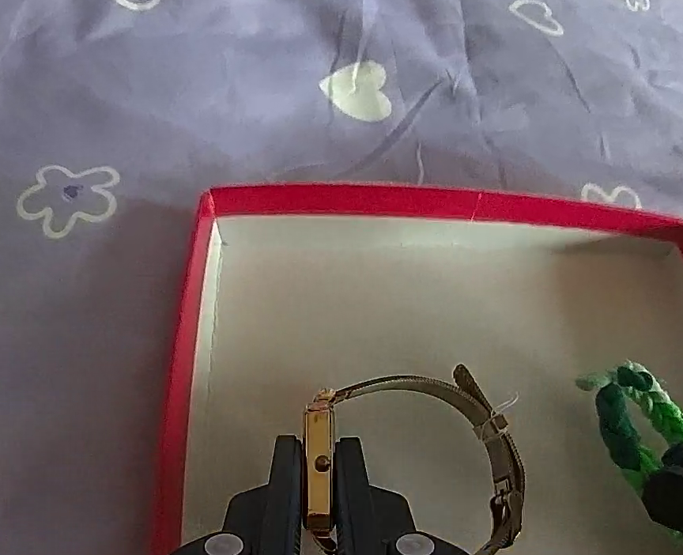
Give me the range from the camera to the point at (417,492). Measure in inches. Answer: Roughly 5.1 inches from the viewpoint.
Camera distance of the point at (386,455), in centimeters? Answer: That's 13.6 centimeters.
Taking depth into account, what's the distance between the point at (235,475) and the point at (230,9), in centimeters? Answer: Around 22.9 centimeters, point to point.
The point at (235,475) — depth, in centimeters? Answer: The point at (235,475) sits about 12.7 centimeters away.
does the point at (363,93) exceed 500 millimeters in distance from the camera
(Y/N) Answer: N.
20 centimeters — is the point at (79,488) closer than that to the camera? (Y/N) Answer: Y.
